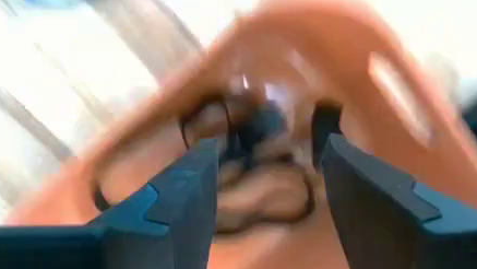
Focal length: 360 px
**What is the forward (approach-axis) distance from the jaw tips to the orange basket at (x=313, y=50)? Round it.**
16 centimetres

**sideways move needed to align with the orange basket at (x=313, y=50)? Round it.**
4 centimetres to the right

